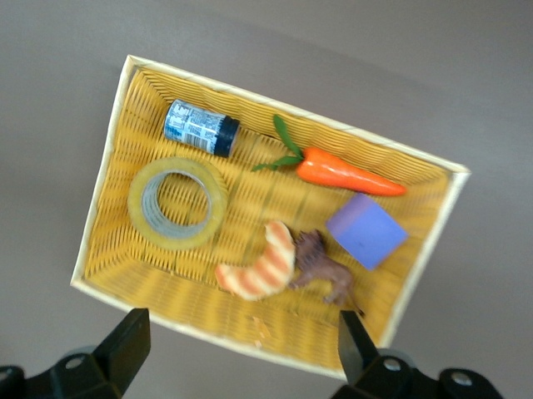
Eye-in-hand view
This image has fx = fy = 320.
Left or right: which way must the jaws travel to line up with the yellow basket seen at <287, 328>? Looks like right.
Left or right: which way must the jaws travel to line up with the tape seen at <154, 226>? Looks like left.
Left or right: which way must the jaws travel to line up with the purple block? Looks like right.
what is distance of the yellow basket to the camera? About 43 cm from the camera.
